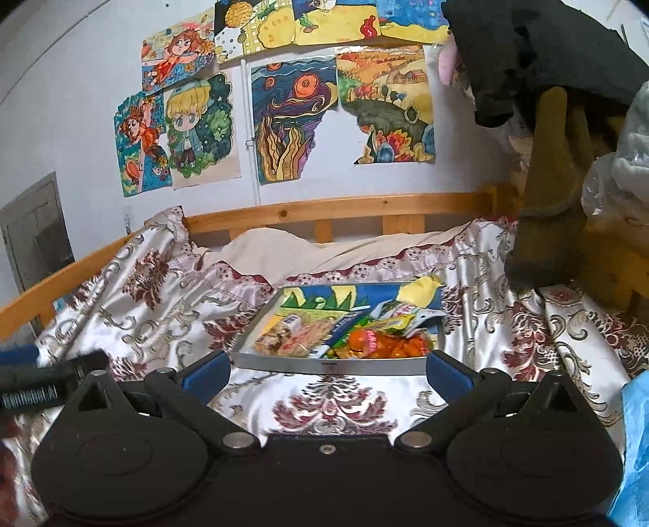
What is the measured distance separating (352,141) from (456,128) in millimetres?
311

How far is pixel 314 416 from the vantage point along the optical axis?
0.386 meters

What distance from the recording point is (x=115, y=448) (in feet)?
0.140

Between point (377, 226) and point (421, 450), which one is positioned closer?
point (421, 450)

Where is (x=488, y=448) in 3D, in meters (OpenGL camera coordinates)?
(0.032, -0.034, -0.048)

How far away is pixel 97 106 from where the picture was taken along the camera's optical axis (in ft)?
2.556

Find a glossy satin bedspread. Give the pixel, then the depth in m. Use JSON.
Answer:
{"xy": [333, 401], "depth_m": 0.399}

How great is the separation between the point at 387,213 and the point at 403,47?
50.8cm

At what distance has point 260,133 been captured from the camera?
80.8 centimetres

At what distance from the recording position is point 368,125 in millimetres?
772

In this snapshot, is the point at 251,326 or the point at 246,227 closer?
the point at 251,326

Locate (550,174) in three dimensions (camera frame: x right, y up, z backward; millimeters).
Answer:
(349, 167, -362)

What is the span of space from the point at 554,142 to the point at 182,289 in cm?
82.7

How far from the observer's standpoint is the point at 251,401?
40.8cm

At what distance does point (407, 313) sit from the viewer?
0.499 metres

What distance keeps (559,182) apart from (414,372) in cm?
37.3

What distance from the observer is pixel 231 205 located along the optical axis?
90.3cm

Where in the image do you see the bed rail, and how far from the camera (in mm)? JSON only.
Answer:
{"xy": [337, 207], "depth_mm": 812}

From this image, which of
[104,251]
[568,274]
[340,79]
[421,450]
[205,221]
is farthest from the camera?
[205,221]

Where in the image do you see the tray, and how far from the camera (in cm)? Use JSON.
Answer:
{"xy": [325, 367], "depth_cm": 44.9}

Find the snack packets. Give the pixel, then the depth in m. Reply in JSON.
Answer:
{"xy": [381, 341], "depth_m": 0.440}
